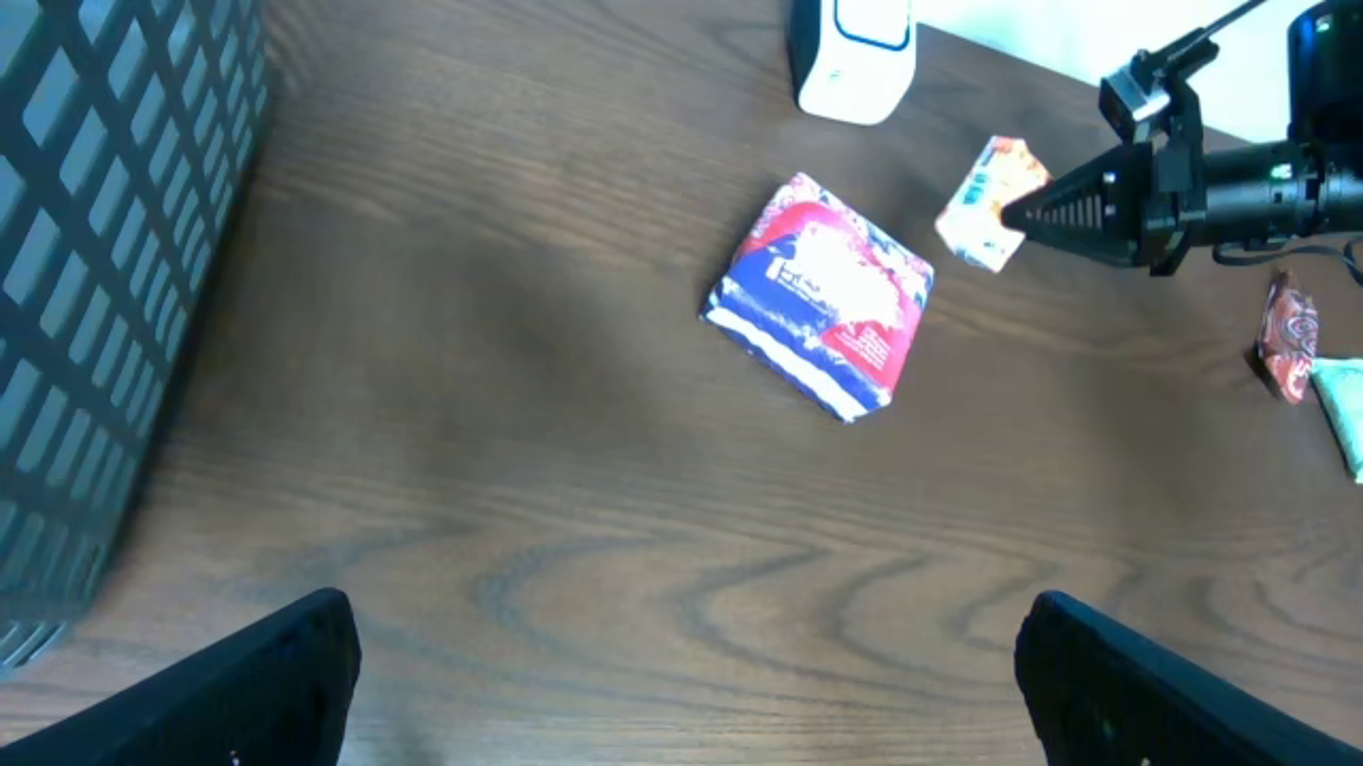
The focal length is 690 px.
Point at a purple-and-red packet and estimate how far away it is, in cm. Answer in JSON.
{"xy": [820, 290], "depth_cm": 46.4}
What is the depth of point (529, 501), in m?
0.39
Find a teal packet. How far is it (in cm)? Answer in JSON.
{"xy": [1327, 373], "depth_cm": 72.8}
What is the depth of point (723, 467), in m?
0.45
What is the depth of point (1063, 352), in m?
0.60
